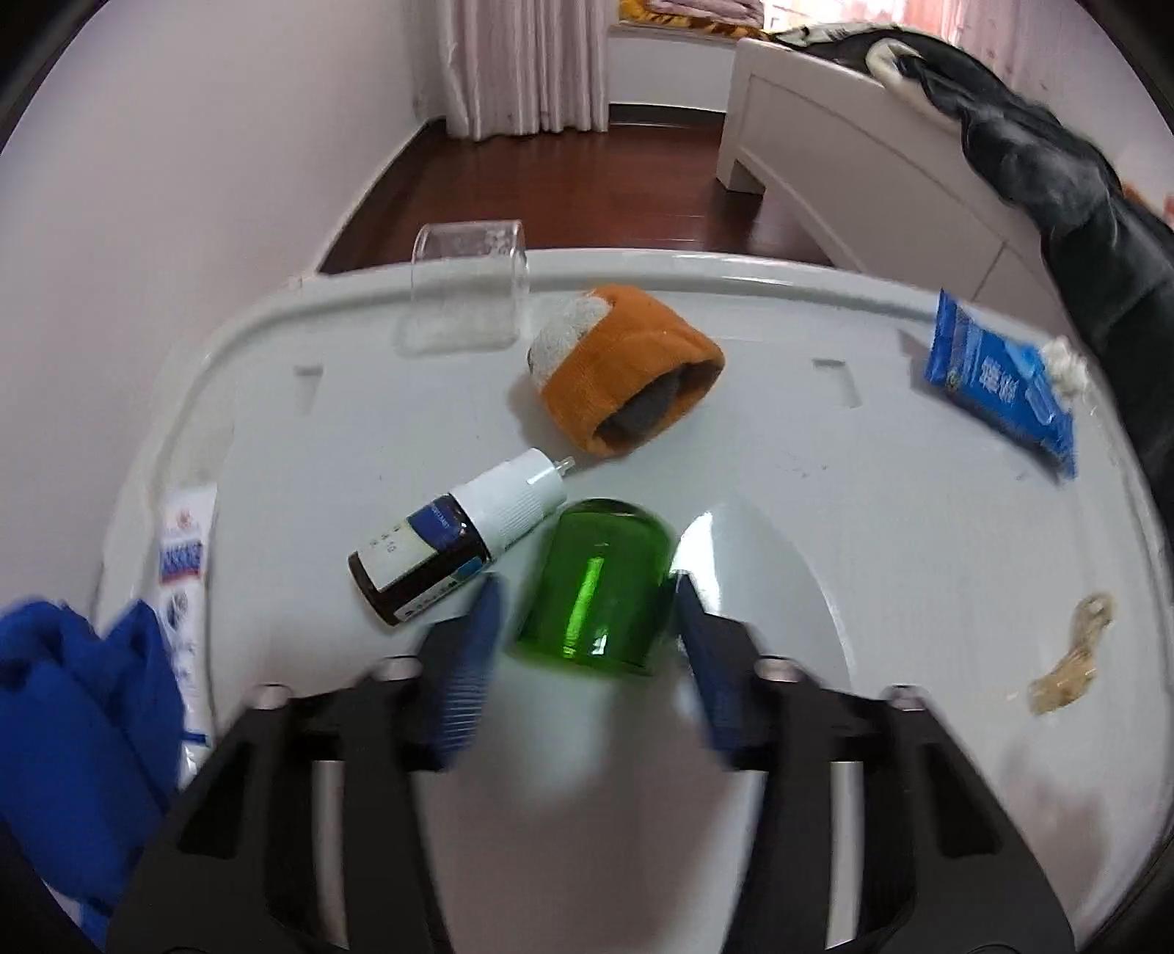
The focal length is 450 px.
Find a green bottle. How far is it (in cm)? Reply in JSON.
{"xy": [601, 594], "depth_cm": 10.6}
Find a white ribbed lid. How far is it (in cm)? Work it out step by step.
Position in the image: (511, 498)
Edges: (502, 463), (540, 521)
Size in pixels = sqrt((540 - 502)^2 + (521 - 463)^2) = 69 px
Real size ≈ 1.9 cm
Distance from the camera = focal length * real size / size in pixels = 450 * 1.9 / 69 = 12.4 cm
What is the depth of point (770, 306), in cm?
18.9
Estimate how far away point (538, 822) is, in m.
0.092
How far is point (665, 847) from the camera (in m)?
0.088
